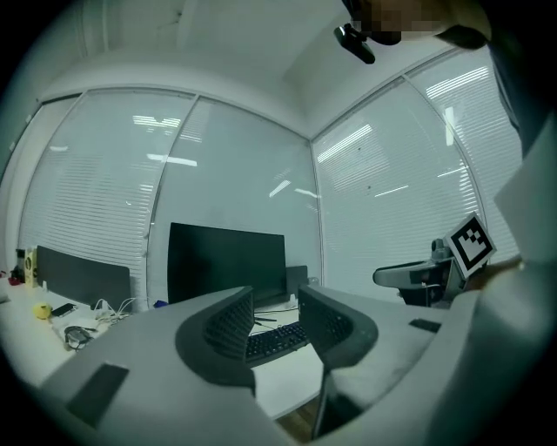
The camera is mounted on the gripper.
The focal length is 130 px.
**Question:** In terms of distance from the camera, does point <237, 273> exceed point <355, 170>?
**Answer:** No

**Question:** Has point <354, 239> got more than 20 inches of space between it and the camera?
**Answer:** Yes

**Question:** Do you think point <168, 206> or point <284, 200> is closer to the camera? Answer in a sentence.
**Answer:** In the comparison between point <168, 206> and point <284, 200>, the closer to the camera is point <168, 206>.

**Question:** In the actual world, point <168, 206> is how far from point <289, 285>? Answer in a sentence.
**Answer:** The distance separating point <168, 206> and point <289, 285> is roughly 34.1 inches.

